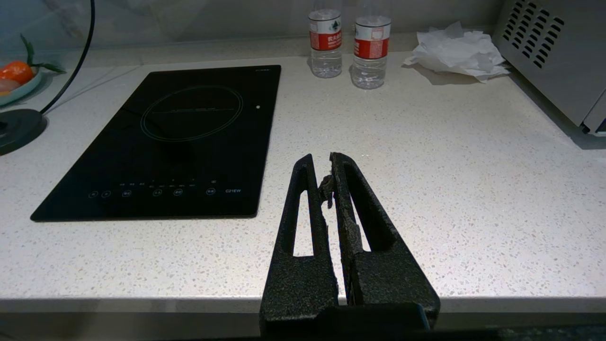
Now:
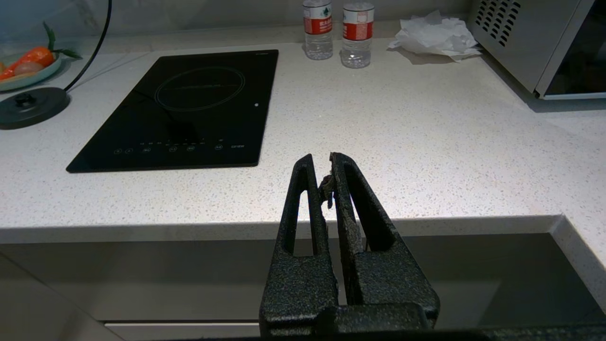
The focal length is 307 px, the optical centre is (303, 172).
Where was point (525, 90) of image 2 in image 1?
[569, 122]
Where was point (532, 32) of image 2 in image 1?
[580, 55]
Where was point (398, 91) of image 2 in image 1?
[418, 118]
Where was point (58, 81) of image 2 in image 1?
[36, 100]
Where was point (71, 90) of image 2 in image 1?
[49, 112]
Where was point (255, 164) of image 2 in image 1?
[254, 214]
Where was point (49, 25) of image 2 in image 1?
[27, 38]
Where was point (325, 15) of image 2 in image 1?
[334, 29]
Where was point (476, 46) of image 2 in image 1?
[503, 64]
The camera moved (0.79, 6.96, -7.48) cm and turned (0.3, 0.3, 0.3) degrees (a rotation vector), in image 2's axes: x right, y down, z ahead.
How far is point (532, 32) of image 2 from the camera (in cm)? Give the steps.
Same point in image 1: (580, 55)
Lens distortion: small
Corrected for the turn = (580, 55) rotated by (-0.3, -0.3, -0.3) degrees = (576, 56)
Shift in x = 576 − 532 = 44 px
Pixels from centre = 576 − 303 = 273 px
Depth = (focal length × move right − pixels from centre × move ahead) / shift = (307 × 0.79 − 273 × (-7.48)) / 44 = (242.53 − (-2042.04)) / 44 = 2284.57 / 44 = 51.9 cm
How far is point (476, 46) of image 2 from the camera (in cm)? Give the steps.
Same point in image 1: (503, 64)
Lens distortion: small
Corrected for the turn = (503, 64) rotated by (-0.3, -0.3, -0.3) degrees = (500, 65)
Shift in x = 500 − 476 = 24 px
Pixels from centre = 500 − 303 = 197 px
Depth = (focal length × move right − pixels from centre × move ahead) / shift = (307 × 0.79 − 197 × (-7.48)) / 24 = (242.53 − (-1473.56)) / 24 = 1716.09 / 24 = 71.5 cm
